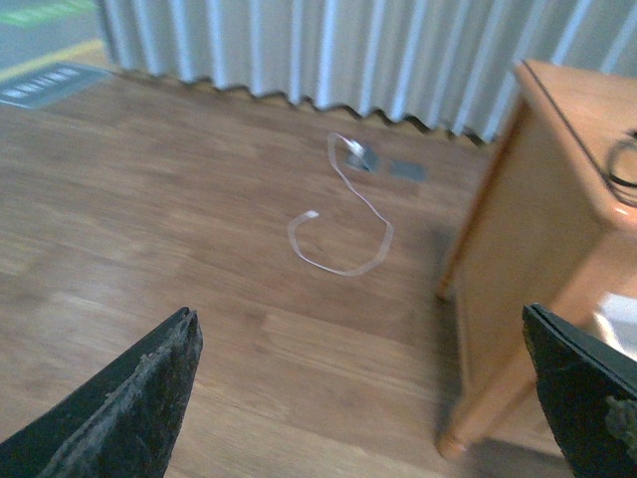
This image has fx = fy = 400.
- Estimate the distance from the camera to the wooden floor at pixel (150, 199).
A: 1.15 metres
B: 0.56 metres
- A: 1.15 metres
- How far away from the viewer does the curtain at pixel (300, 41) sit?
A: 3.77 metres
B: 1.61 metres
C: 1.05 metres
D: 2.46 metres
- B: 1.61 metres
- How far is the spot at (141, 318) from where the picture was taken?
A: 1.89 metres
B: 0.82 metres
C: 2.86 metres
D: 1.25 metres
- B: 0.82 metres
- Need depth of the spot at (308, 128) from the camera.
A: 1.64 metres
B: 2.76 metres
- A: 1.64 metres
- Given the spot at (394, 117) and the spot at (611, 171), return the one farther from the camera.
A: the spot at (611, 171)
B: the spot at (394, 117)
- B: the spot at (394, 117)
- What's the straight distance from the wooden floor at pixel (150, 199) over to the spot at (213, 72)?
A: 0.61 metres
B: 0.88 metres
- B: 0.88 metres
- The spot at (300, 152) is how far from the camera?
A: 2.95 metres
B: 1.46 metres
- B: 1.46 metres
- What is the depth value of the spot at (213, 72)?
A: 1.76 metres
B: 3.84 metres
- A: 1.76 metres
